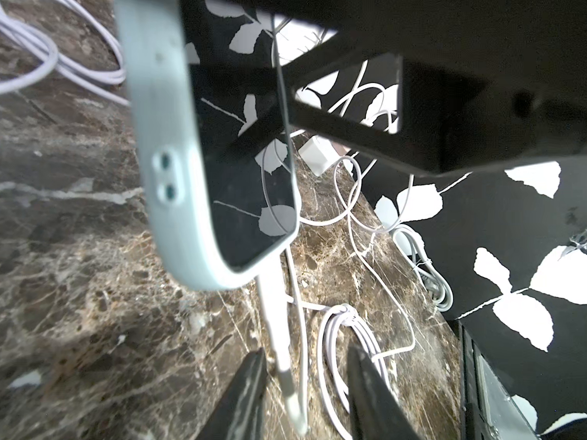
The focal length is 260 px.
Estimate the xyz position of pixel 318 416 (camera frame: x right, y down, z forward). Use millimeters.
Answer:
(17, 123, 178)

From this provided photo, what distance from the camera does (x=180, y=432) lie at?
124 millimetres

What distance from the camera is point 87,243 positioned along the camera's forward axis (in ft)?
0.444

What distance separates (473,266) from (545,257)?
0.365ft

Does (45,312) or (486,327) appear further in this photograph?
(486,327)

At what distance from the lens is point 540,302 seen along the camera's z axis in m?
0.454

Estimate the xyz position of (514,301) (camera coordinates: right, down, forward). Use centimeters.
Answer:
(41.7, 14.2, 47.3)

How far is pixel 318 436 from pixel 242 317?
0.086 metres

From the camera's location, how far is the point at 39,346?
107mm

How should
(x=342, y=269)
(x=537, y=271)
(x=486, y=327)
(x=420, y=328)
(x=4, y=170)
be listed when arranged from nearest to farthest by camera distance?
(x=4, y=170) < (x=342, y=269) < (x=420, y=328) < (x=537, y=271) < (x=486, y=327)

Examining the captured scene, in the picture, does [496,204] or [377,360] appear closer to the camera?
[377,360]

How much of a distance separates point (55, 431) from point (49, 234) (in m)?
0.076

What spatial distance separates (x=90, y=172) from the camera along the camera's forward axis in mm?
155

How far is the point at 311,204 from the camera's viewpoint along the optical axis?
0.335m

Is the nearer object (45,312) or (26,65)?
(45,312)

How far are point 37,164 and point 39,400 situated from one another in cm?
10.3

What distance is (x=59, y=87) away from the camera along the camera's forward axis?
170 millimetres

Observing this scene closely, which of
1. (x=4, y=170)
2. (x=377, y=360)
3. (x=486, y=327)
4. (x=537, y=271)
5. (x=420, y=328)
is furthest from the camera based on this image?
(x=486, y=327)

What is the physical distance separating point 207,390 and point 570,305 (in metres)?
0.607

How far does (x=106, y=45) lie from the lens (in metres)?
0.221

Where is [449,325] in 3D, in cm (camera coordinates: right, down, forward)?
(30.6, 19.4, 50.0)

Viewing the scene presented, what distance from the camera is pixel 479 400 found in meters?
0.363

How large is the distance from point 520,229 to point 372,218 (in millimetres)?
268
